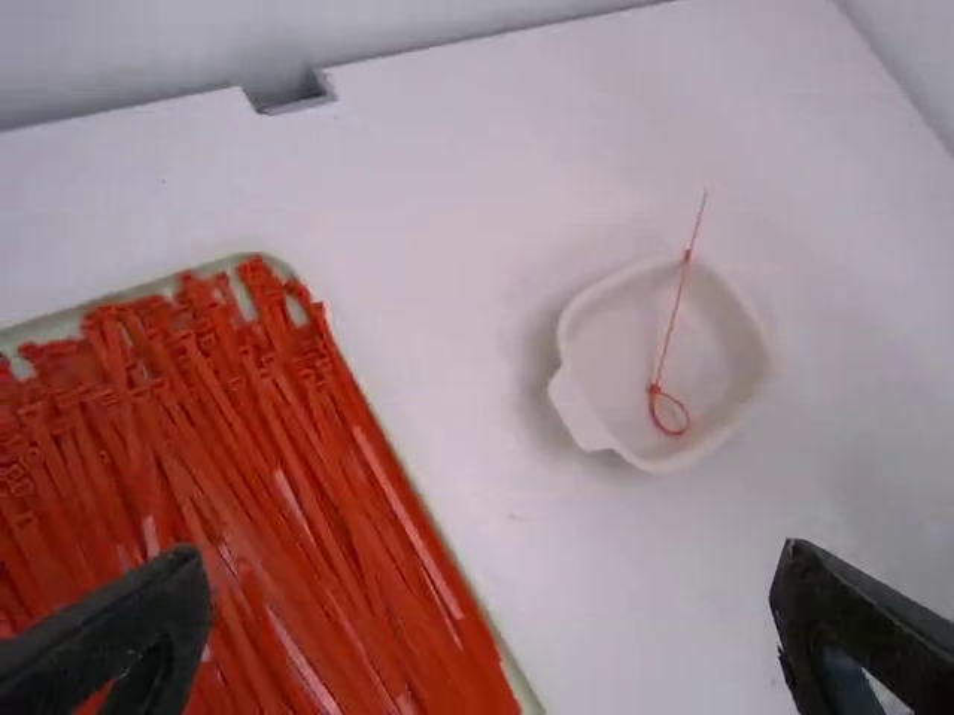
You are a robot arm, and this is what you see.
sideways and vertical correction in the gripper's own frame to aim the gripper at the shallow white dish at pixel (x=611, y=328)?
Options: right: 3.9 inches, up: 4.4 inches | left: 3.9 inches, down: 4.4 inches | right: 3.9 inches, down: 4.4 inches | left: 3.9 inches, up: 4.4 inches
right: 3.9 inches, down: 4.4 inches

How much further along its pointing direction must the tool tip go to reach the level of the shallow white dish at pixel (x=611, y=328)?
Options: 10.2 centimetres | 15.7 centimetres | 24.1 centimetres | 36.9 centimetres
36.9 centimetres

